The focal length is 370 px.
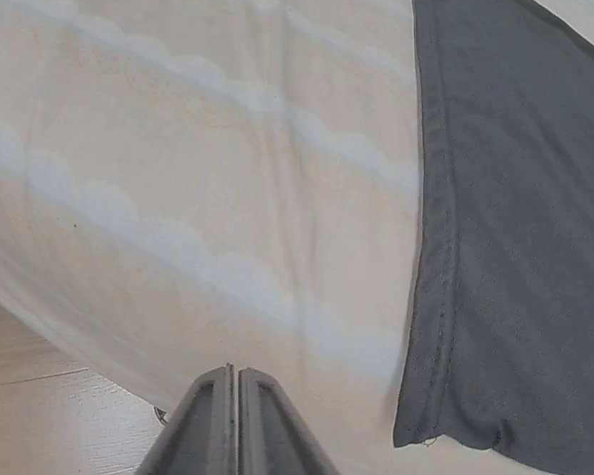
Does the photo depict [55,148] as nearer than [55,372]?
Yes

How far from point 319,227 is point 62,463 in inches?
19.75

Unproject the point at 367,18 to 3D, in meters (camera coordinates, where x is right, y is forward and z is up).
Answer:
(0.049, 0.215, 0.139)

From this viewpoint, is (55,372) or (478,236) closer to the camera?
(478,236)

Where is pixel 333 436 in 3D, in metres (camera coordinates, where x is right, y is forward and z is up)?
(0.016, 0.146, -0.082)

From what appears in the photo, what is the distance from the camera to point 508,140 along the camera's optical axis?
0.20m

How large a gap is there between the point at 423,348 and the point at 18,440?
1.729 ft

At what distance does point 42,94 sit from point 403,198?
161 mm

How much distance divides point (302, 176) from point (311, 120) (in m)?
0.03

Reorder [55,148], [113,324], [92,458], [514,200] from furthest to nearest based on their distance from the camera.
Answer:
[92,458] > [514,200] > [113,324] > [55,148]

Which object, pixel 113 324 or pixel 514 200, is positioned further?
pixel 514 200

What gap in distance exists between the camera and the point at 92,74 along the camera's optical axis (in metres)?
0.14

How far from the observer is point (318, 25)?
0.642 ft

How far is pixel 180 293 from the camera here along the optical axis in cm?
12.7

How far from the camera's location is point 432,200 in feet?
0.52

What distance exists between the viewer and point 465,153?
17.8cm

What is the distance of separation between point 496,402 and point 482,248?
0.203ft

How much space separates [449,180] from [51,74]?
0.18 metres

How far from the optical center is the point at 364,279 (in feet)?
0.45

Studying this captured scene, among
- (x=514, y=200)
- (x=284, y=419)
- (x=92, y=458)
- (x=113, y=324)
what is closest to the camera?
(x=284, y=419)

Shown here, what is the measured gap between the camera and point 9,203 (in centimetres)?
12.2

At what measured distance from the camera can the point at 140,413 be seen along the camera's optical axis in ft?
1.52

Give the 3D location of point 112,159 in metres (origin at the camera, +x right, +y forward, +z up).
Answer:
(-0.069, 0.127, 0.029)
